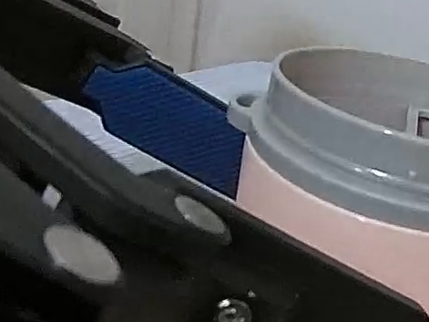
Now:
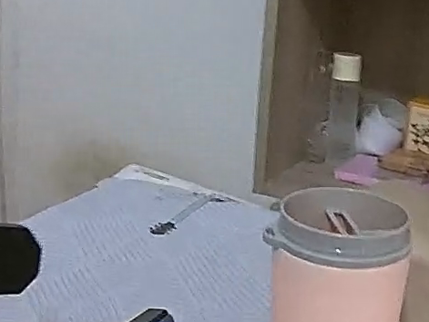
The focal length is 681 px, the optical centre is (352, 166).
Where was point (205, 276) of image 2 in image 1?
hidden
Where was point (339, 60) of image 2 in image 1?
out of view
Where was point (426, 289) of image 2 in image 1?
out of view
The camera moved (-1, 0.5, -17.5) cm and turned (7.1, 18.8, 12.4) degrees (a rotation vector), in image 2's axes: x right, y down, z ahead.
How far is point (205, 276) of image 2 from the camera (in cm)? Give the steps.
In image 1: hidden, so can't triangulate
Estimated depth ≈ 46.9 cm
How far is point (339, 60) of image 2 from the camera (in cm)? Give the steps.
In image 1: out of view, so can't triangulate
Estimated depth ≈ 98.2 cm
